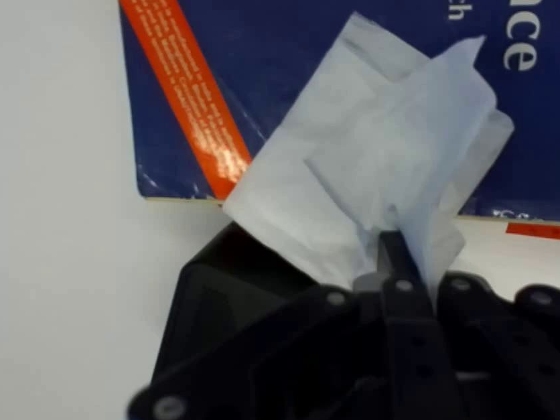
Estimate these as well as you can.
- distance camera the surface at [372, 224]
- 16.6 cm
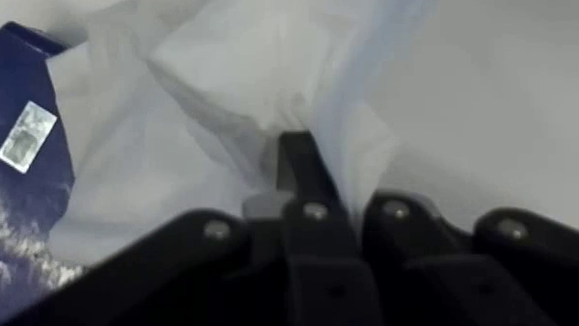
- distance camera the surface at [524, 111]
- 30.7 cm
